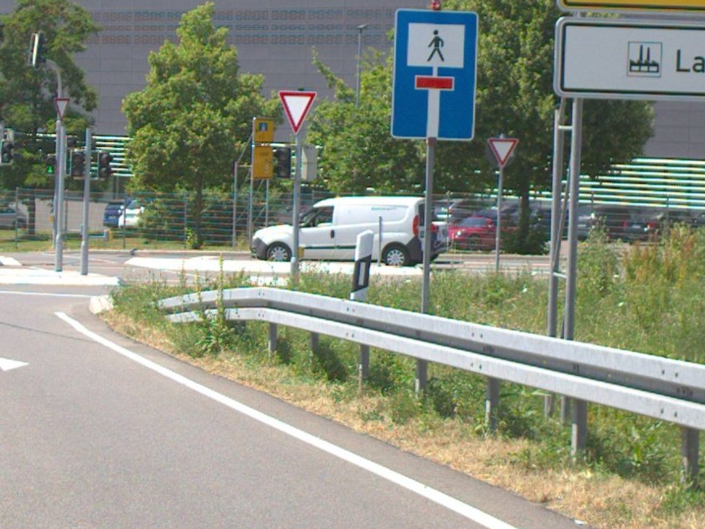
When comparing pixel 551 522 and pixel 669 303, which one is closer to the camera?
pixel 551 522

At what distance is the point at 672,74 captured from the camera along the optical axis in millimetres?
18051

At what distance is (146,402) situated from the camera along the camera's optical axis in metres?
21.4

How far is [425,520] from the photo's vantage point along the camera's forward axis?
1371 centimetres

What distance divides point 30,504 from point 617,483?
325cm

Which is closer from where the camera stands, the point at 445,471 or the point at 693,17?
the point at 445,471

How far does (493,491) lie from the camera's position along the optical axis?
49.7 feet

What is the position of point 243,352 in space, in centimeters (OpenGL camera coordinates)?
(-105, -85, -2701)

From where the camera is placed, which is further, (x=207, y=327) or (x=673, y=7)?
(x=207, y=327)

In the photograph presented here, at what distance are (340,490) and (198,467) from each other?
1.46 m

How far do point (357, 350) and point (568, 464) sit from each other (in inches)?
311

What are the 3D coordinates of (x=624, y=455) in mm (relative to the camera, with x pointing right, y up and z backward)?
(1521, -1060, -15797)

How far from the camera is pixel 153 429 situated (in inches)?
744

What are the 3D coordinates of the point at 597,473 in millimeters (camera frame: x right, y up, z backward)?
(1354, -1149, -15599)

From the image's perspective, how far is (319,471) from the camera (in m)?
16.0

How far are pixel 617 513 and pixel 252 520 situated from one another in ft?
5.91

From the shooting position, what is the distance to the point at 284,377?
24.2m

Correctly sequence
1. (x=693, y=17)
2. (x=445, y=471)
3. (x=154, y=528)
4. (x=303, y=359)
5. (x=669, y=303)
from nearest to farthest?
(x=154, y=528) → (x=445, y=471) → (x=693, y=17) → (x=303, y=359) → (x=669, y=303)

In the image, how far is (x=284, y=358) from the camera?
25.4 meters

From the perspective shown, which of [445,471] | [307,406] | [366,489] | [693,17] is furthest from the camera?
[307,406]

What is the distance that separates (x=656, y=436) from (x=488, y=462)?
128 centimetres

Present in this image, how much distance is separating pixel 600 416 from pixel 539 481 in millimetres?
624

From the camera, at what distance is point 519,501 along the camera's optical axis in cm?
1467
